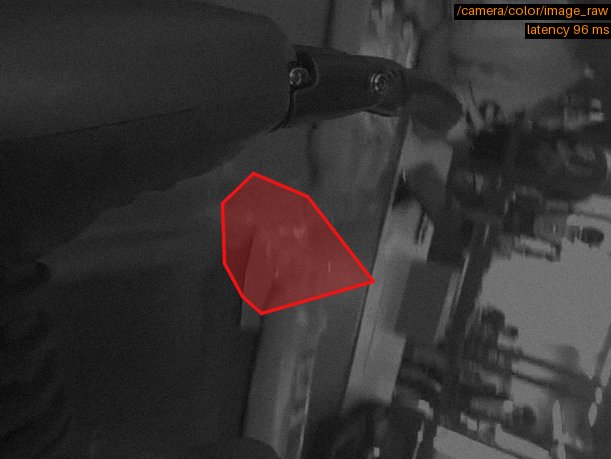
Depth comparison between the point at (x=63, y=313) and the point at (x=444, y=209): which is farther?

When the point at (x=63, y=313) and the point at (x=444, y=209) are compared by camera distance, the farther is the point at (x=444, y=209).

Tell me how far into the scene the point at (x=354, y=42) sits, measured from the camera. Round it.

In camera coordinates, the point at (x=354, y=42) has a depth of 44 centimeters.

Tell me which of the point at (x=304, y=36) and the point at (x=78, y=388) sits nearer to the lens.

Of the point at (x=304, y=36) and the point at (x=78, y=388), nearest the camera position is the point at (x=78, y=388).

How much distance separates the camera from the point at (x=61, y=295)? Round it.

The distance from the camera to the point at (x=61, y=295) is 30 centimeters.

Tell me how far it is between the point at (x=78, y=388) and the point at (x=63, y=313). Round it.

The straight-line distance between the point at (x=78, y=388) and the point at (x=63, y=313) is 7 centimeters.

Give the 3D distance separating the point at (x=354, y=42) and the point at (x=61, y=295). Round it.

The actual distance between the point at (x=354, y=42) and the point at (x=61, y=295) is close to 34 centimeters.

